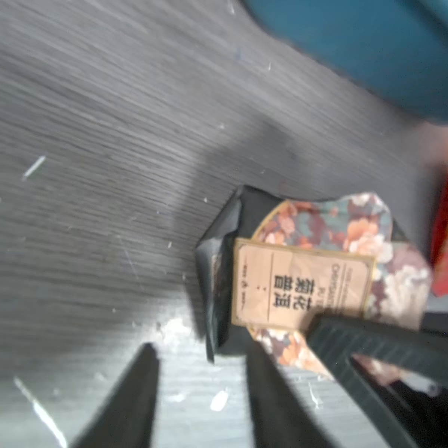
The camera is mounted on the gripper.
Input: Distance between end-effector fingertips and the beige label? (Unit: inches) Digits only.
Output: 2
